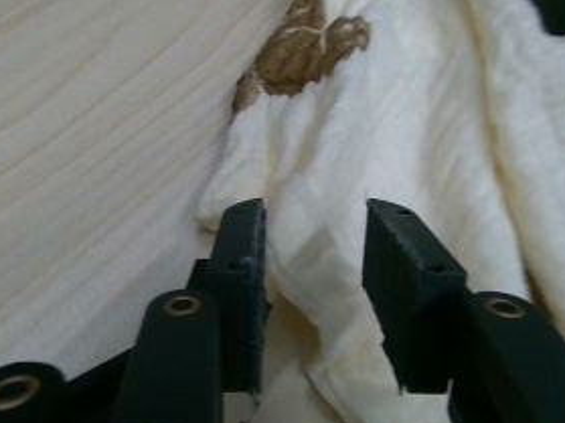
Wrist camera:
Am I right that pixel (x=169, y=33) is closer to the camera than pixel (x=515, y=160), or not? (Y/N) N.
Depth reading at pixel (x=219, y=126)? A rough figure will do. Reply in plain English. By my estimate, pixel (x=219, y=126) is 156 millimeters from the camera.
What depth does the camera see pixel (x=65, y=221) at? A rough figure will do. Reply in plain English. From the viewpoint of this photo, pixel (x=65, y=221) is 132 millimeters away.
